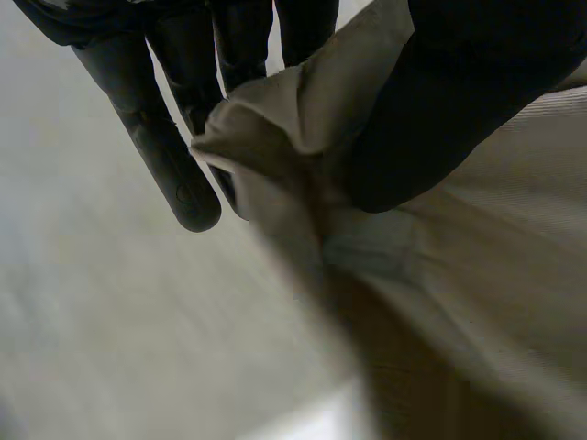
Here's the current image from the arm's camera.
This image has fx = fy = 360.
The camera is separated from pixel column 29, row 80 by 54.5cm.
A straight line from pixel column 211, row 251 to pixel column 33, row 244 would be 26.5cm long.
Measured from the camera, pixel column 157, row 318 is 57.0cm away.
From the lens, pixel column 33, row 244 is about 54.1cm away.
